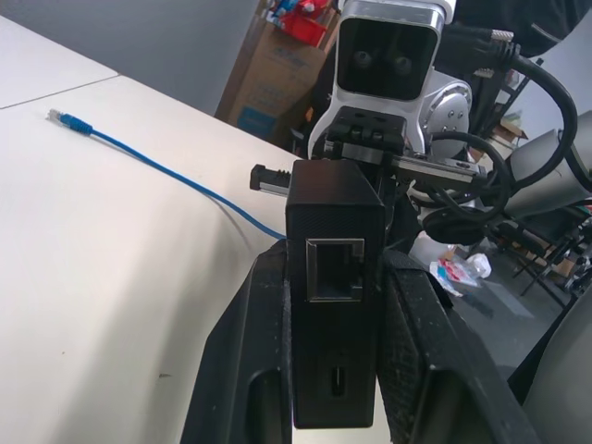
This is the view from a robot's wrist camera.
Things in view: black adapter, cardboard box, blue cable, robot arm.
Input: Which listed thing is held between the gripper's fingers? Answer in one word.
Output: adapter
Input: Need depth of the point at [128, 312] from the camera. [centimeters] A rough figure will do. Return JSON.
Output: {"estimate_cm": 22}
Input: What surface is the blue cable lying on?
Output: a white tabletop
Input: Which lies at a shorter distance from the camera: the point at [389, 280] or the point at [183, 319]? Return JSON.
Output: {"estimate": "point at [389, 280]"}
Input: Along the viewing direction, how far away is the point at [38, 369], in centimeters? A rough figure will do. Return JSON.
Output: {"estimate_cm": 17}
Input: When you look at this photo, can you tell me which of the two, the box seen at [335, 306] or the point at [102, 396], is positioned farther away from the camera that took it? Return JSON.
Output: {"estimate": "point at [102, 396]"}
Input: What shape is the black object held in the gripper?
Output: a rectangular block
